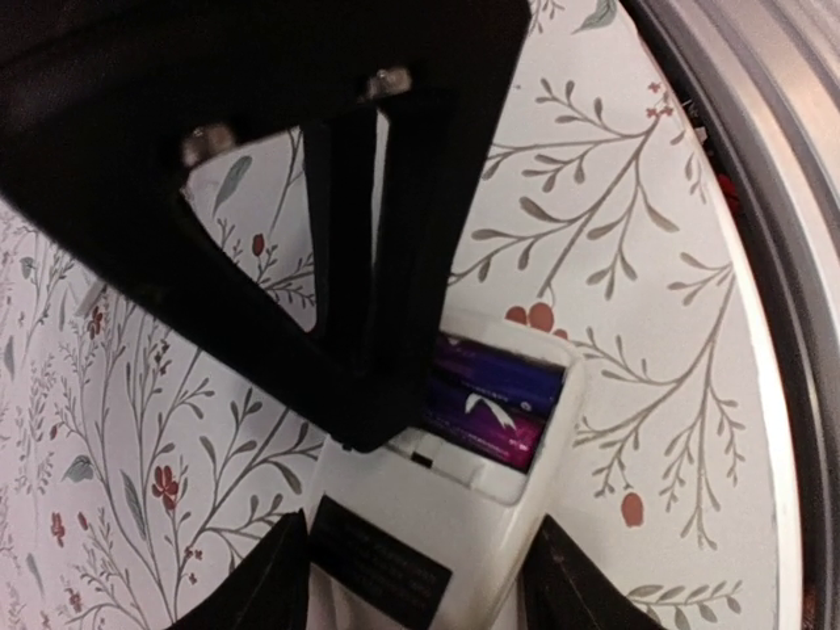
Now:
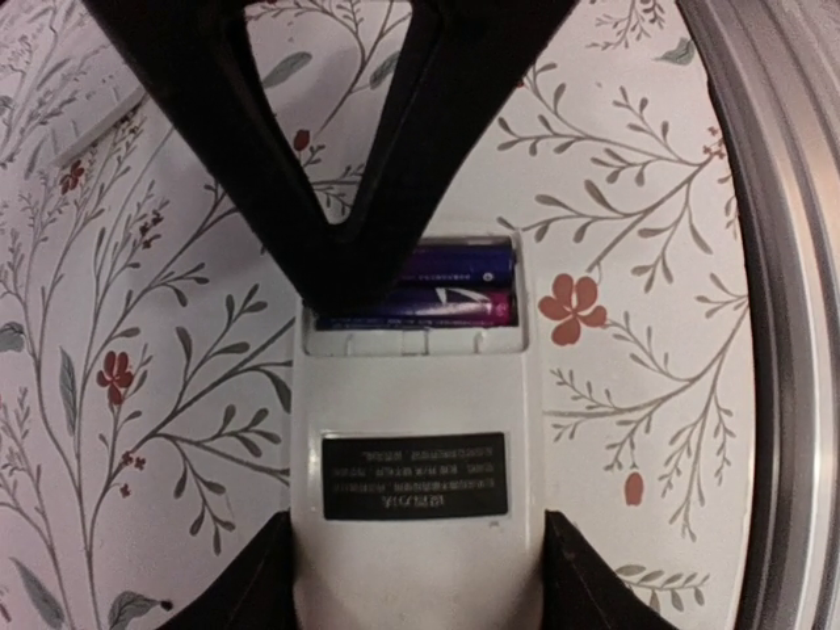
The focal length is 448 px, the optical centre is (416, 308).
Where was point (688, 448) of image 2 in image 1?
[688, 454]
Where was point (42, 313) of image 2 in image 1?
[100, 443]
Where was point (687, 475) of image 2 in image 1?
[692, 483]
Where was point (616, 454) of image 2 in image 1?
[605, 479]
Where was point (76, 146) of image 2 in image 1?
[91, 294]
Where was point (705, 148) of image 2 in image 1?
[649, 111]
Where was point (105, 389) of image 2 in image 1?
[160, 498]
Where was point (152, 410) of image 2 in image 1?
[198, 509]
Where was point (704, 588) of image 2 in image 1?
[737, 595]
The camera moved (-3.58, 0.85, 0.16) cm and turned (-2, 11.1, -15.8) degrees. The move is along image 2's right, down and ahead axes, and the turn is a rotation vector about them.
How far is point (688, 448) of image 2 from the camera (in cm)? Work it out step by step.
Same point in image 1: (688, 454)
Lens distortion: too large to triangulate
Depth ≈ 9.8 cm
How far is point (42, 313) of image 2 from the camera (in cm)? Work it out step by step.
Same point in image 1: (100, 443)
Lens distortion: too large to triangulate
Depth ≈ 12.0 cm
